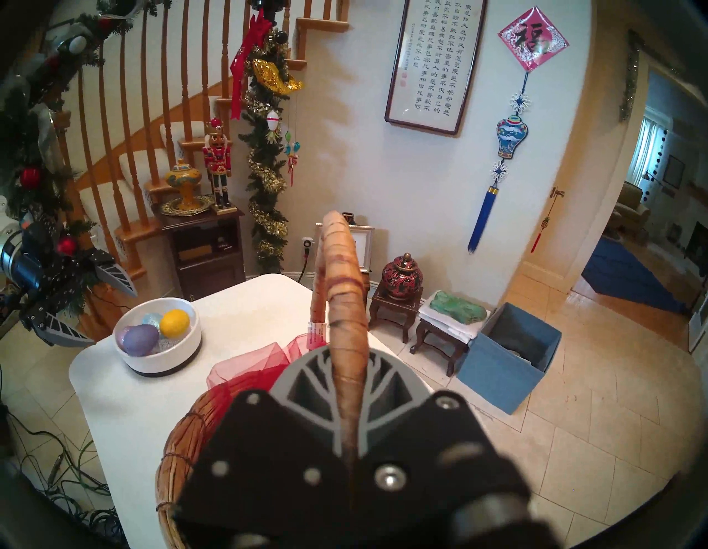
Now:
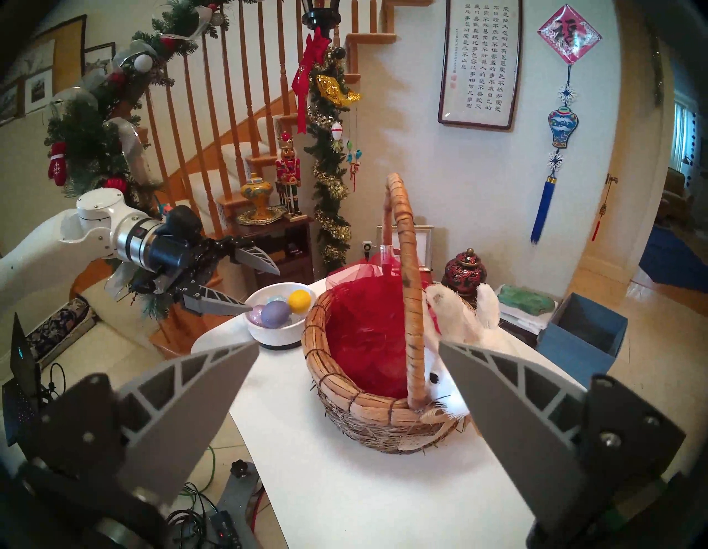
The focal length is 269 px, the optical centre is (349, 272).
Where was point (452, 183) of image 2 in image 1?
[395, 184]
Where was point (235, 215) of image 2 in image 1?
[161, 203]
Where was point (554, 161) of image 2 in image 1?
[498, 171]
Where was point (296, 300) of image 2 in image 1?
[169, 322]
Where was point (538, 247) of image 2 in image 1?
[474, 256]
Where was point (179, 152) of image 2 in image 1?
[105, 136]
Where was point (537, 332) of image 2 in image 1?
[466, 341]
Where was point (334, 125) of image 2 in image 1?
[270, 114]
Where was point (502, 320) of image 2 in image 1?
[434, 327]
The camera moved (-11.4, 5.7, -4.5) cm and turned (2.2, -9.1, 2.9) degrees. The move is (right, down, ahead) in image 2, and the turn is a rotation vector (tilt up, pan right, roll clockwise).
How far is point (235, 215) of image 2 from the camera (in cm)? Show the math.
Match in image 1: (161, 203)
Lens distortion: too large to triangulate
Depth by eye ≈ 134.6 cm
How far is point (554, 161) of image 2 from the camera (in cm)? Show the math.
Match in image 1: (498, 171)
Lens distortion: too large to triangulate
Depth by eye ≈ 109.0 cm
